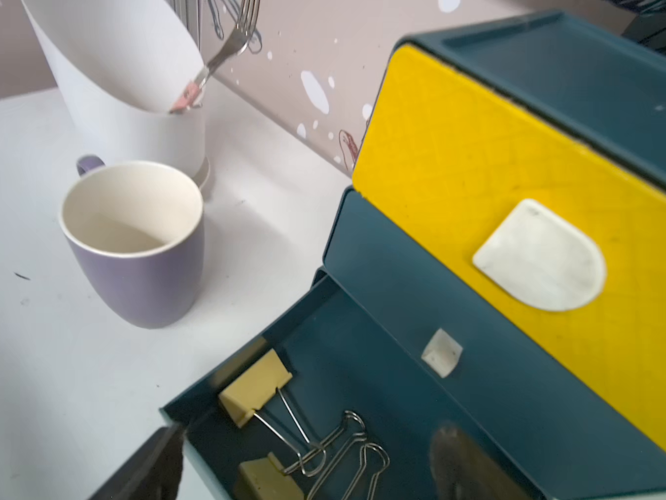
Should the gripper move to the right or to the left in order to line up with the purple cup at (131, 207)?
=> left
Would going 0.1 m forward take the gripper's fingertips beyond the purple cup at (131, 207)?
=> no
